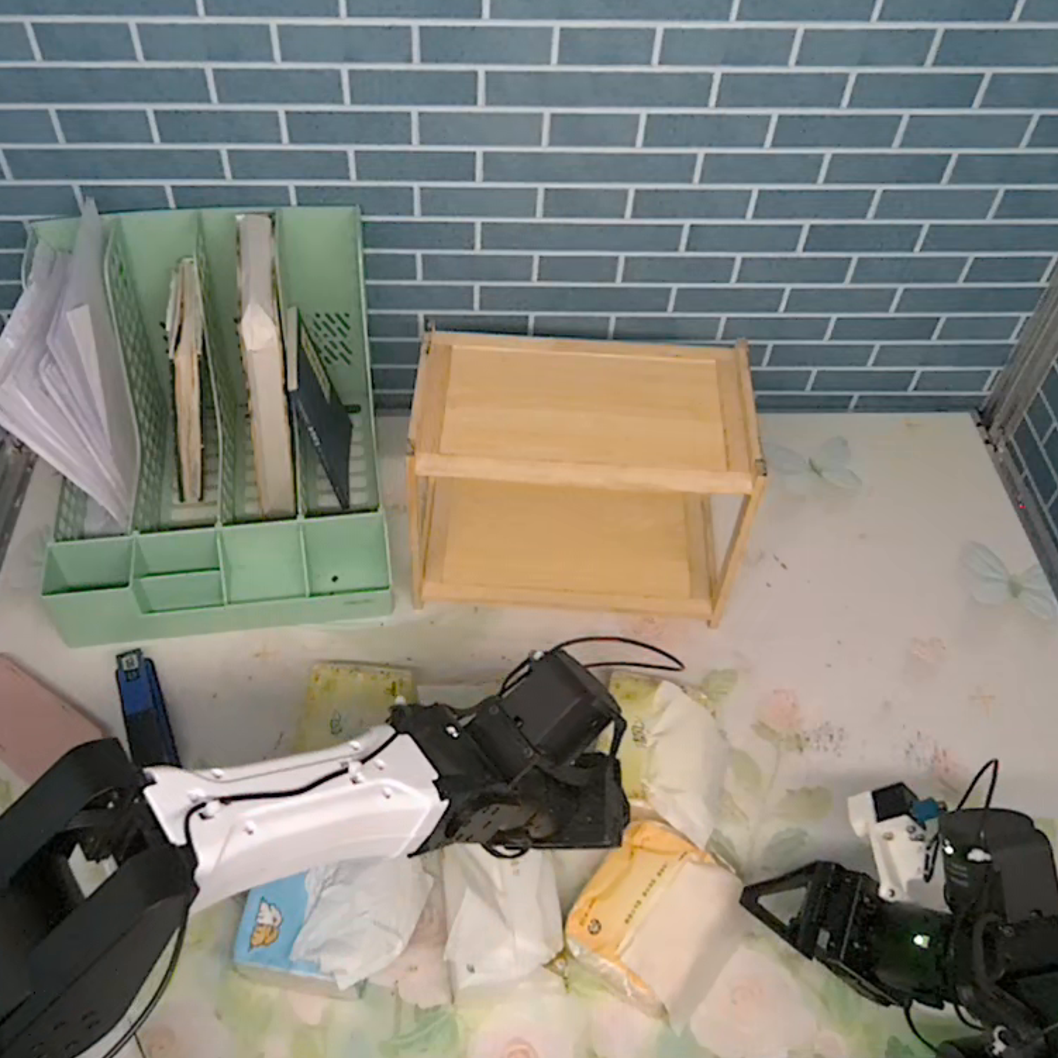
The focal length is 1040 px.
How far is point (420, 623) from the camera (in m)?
1.060
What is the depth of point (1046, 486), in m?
1.204
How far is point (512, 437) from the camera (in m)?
0.929
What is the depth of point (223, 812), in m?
0.493
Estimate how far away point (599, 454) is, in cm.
91.8
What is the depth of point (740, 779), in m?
0.950
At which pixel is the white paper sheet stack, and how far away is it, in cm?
(64, 372), 90.3 cm
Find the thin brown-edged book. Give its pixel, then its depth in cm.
(188, 303), 103.1 cm
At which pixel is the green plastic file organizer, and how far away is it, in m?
(259, 471), 1.060 m
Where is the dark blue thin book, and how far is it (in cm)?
(326, 426), 104.4 cm
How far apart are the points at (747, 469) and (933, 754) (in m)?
0.332
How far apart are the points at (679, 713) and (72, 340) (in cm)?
63.4
